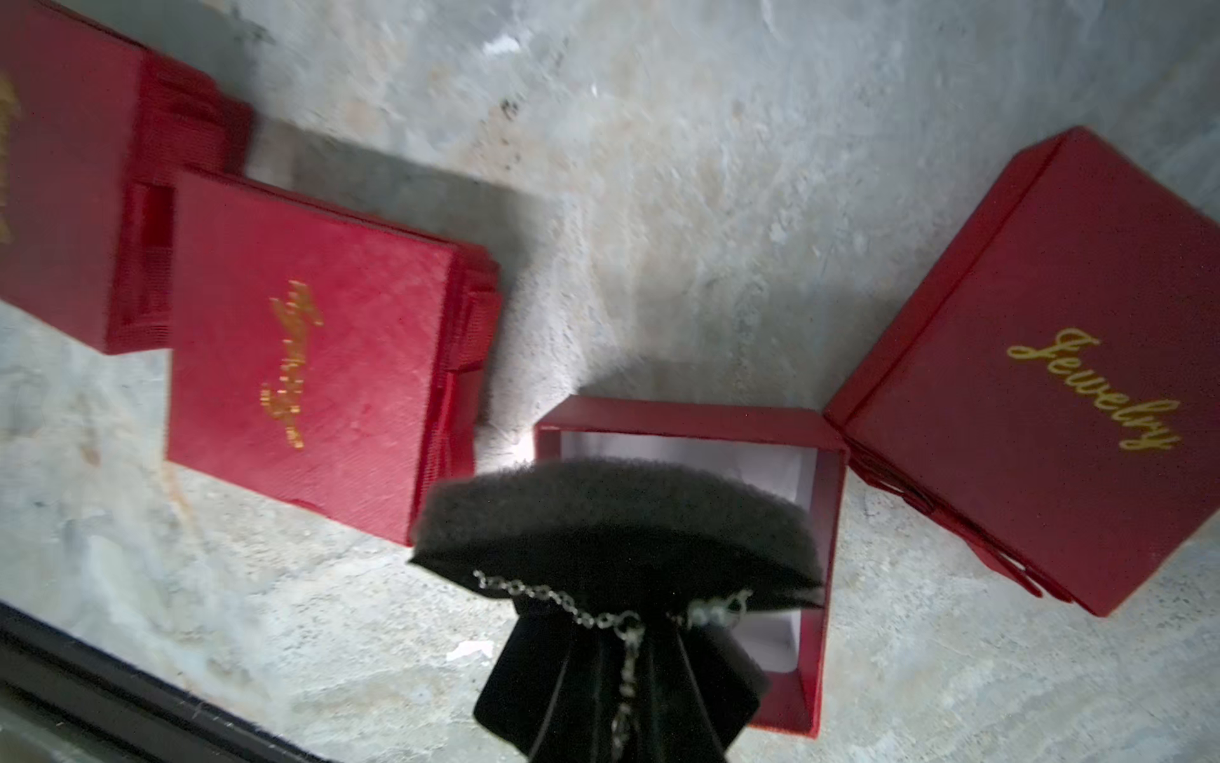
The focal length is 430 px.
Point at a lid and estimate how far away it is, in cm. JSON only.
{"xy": [1027, 406], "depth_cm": 11.0}
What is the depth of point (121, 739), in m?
0.21
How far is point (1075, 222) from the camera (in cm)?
10.3
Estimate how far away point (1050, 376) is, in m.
0.11
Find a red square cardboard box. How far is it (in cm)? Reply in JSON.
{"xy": [667, 433], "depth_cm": 12.0}
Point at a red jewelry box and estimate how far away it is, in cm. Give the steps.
Position in the image: (337, 313)
Edges: (173, 318), (478, 406)
Apparent size = √((478 − 173)² + (406 − 318)²) = 317 px
Real size ≈ 9.0 cm
Distance from the camera = focal length × real size ÷ apparent size = 430 × 9.0 ÷ 317 = 12.2 cm
